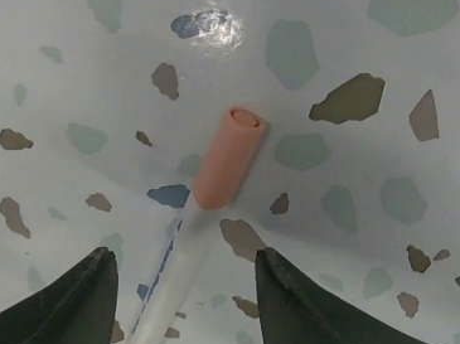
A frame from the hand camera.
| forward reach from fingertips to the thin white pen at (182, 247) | 0.7 inches |
